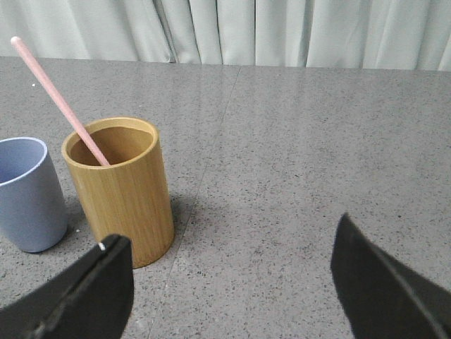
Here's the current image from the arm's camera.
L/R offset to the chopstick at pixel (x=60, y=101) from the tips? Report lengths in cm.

For the chopstick at pixel (x=60, y=101): 15 centimetres to the left.

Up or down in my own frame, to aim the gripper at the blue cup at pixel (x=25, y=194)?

In the gripper's frame, pointing straight at the blue cup at pixel (x=25, y=194) requires the gripper to move down.

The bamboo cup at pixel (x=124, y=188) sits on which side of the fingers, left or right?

Left, that's it.

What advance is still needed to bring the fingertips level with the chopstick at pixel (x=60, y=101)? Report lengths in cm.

I'd say 20 centimetres.

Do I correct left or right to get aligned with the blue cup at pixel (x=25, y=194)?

Left, judging by the image.

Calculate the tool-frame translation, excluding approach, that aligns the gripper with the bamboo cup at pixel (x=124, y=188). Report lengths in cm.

In the end effector's frame, pointing the fingers straight at the bamboo cup at pixel (x=124, y=188) calls for a shift of 9 centimetres to the left and 5 centimetres down.

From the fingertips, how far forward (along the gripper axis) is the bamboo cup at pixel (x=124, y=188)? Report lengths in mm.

Looks like 170 millimetres.

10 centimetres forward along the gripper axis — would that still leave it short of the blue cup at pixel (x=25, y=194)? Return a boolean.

true

